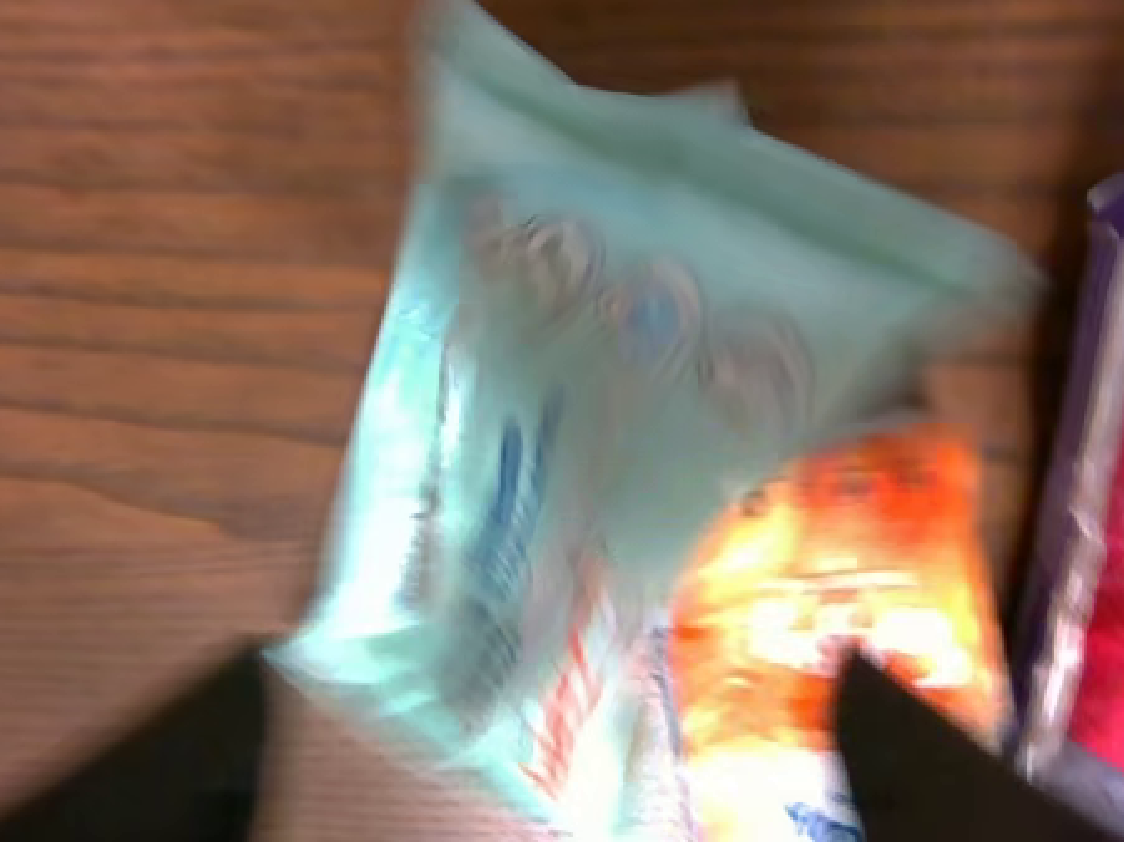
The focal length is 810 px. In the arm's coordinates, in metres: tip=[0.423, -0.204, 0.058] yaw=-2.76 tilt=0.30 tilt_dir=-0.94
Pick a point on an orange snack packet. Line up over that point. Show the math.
Orange snack packet: pixel (841, 564)
Where the gripper would land: (563, 518)
Gap right in the image: about 0.043 m
Gap up in the image: about 0.005 m (measured parallel to the ground, though from here the point appears below the landing spot)
Image right, in the arm's axes = (cos(yaw), sin(yaw)) = (cos(-2.76), sin(-2.76)) = (-0.928, -0.372)
Image up, in the arm's axes = (-sin(yaw), cos(yaw)) = (0.372, -0.928)
Move = gap right * image right + gap up * image up = 0.043 * (-0.928, -0.372) + 0.005 * (0.372, -0.928) = (-0.038, -0.021) m
Target = tip + move = (0.423, -0.204) + (-0.038, -0.021) = (0.385, -0.225) m
Length of the move = sqrt((-0.038)^2 + (-0.021)^2) = 0.043 m
Lined up already (within 0.02 m)? 0.043 >= 0.02, so no
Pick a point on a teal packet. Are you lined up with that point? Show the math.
Teal packet: pixel (674, 297)
Where the gripper would land: (563, 518)
Gap right in the image: about 0.019 m
Gap up in the image: about 0.043 m
Image right, in the arm's axes = (cos(yaw), sin(yaw)) = (cos(-2.76), sin(-2.76)) = (-0.928, -0.372)
Image up, in the arm's axes = (-sin(yaw), cos(yaw)) = (0.372, -0.928)
Move = gap right * image right + gap up * image up = 0.019 * (-0.928, -0.372) + 0.043 * (0.372, -0.928) = (-0.002, -0.047) m
Target = tip + move = (0.423, -0.204) + (-0.002, -0.047) = (0.421, -0.251) m
Length of the move = sqrt((-0.002)^2 + (-0.047)^2) = 0.047 m
Lined up (within 0.02 m)? 0.047 >= 0.02, so no
